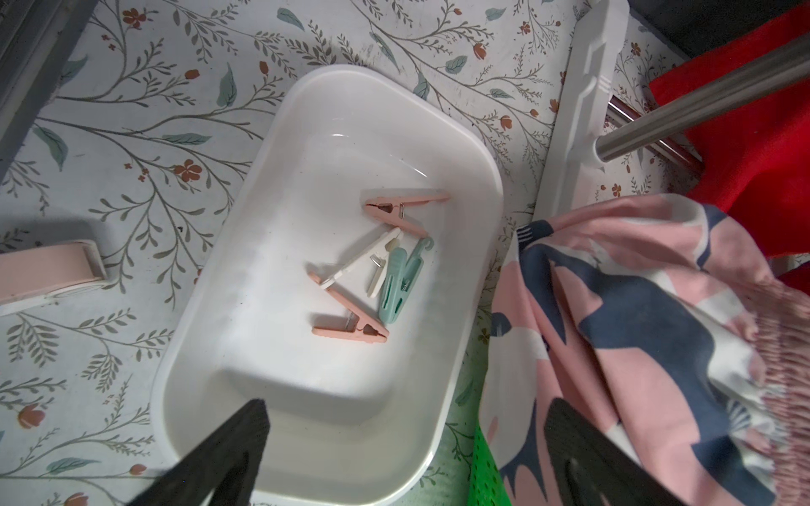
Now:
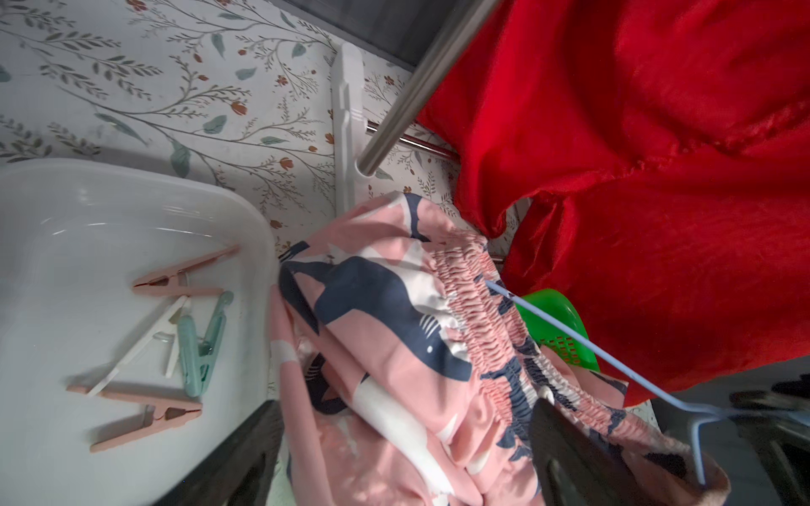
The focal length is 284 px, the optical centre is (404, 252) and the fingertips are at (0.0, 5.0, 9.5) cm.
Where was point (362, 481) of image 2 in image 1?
out of view
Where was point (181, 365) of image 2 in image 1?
[383, 291]
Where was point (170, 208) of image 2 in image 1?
[417, 141]
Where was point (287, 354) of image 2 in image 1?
[542, 351]
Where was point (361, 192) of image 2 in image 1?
[587, 179]
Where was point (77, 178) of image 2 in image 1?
[369, 90]
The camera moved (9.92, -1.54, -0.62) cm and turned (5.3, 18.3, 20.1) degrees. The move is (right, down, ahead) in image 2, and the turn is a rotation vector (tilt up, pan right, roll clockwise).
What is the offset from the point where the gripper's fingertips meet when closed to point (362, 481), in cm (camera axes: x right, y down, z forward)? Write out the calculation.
In image 1: out of view, so can't triangulate
Depth by eye ≈ 12.4 cm
Right of the camera ≈ -1.8 cm
Down from the camera ≈ 9.4 cm
Offset = (right, down, depth) - fingertips = (-1.8, 9.4, 12.4) - (0.0, 5.0, 9.5) = (-1.8, 4.4, 2.9) cm
Would closing now pinch that exact spot? no
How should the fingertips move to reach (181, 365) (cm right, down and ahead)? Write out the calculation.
In image 1: (383, 291)
Lens distortion: small
Corrected for the turn = (383, 291) rotated by (-5.3, -18.3, -20.1) degrees = (308, 344)
Disparity in x = 308 - 181 = 127 px
Pixels from centre = 308 - 404 = -96 px
Depth = (focal length · move right - pixels from centre · move ahead) / disparity = (284 · 9.92 - (-96) · (-0.62)) / 127 = (2817.28 - 59.52) / 127 = 2757.76 / 127 = 21.7 cm
Right of the camera ≈ -17.1 cm
Down from the camera ≈ 8.1 cm
Offset = (right, down, depth) - fingertips = (-17.1, 8.1, 21.7) - (0.0, 5.0, 9.5) = (-17.1, 3.1, 12.2) cm
Would closing now pinch that exact spot? no
